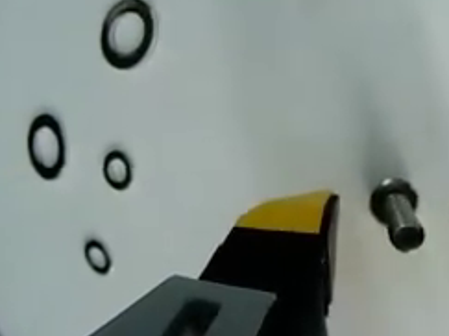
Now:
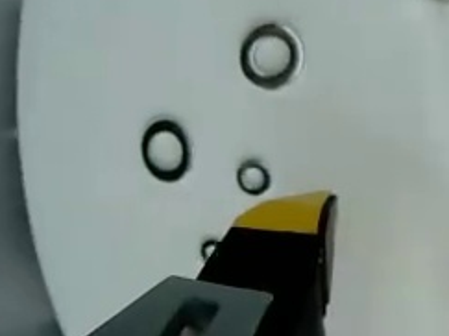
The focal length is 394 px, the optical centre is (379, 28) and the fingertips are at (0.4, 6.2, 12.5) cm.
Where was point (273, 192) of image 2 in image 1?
[138, 185]
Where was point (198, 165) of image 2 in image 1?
[71, 158]
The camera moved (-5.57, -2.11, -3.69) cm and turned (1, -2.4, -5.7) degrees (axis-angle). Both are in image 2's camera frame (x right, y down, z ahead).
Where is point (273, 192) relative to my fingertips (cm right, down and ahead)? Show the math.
Match in image 1: (138, 185)
Lens distortion: too large to triangulate
Depth by eye ≈ 18.3 cm
Right of the camera ≈ -5.4 cm
Down from the camera ≈ 8.3 cm
From the fingertips = (right, down, depth) − fingertips = (-5.4, 8.3, 18.3) − (0.4, 6.2, 12.5) = (-5.8, 2.1, 5.8) cm
Is that point where the fingertips would close? no
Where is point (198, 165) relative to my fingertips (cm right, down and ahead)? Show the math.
Match in image 1: (71, 158)
Lens distortion: too large to triangulate
Depth by eye ≈ 18.6 cm
Right of the camera ≈ -9.7 cm
Down from the camera ≈ 7.3 cm
From the fingertips = (right, down, depth) − fingertips = (-9.7, 7.3, 18.6) − (0.4, 6.2, 12.5) = (-10.1, 1.1, 6.1) cm
Is that point where the fingertips would close? no
